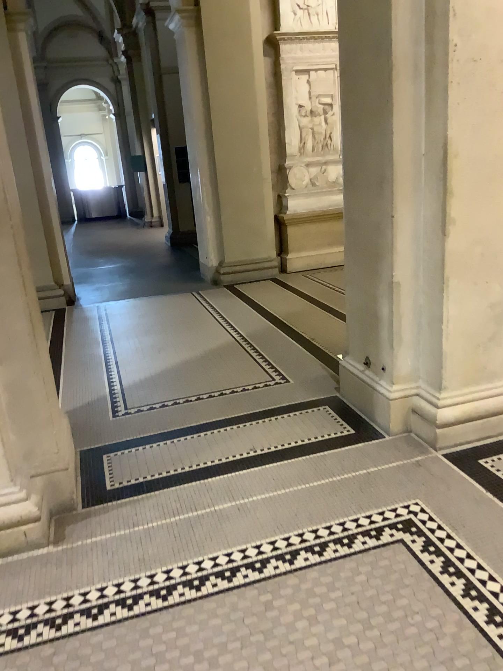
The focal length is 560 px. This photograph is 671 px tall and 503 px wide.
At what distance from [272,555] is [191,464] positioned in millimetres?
855

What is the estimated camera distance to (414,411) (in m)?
2.95

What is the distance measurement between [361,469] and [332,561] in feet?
2.19

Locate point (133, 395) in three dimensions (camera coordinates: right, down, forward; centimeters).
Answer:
(-81, 47, 386)

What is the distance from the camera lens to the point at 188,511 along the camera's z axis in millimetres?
2529

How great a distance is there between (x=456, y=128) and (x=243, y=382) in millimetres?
2140

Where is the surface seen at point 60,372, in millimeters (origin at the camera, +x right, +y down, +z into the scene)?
(-1496, 347, 4387)

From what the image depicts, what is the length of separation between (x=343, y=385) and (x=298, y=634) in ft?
6.05

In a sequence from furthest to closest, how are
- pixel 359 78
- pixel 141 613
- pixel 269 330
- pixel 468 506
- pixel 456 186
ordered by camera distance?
pixel 269 330 > pixel 359 78 > pixel 456 186 > pixel 468 506 > pixel 141 613

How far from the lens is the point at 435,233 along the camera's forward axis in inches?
109

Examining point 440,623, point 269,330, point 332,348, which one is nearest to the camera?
point 440,623

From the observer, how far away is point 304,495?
2.57m

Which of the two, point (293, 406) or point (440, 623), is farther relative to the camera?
point (293, 406)

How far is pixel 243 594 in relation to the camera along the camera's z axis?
2.01m

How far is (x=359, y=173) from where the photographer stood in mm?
2938

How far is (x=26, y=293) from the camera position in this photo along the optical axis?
2.38 meters

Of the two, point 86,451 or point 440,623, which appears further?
point 86,451

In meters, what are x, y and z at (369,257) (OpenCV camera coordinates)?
(0.63, -0.38, 2.95)

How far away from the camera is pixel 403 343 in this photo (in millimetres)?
2969

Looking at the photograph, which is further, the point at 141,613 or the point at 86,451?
the point at 86,451

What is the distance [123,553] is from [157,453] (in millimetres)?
814

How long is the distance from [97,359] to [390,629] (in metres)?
3.35

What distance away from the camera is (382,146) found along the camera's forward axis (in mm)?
2674
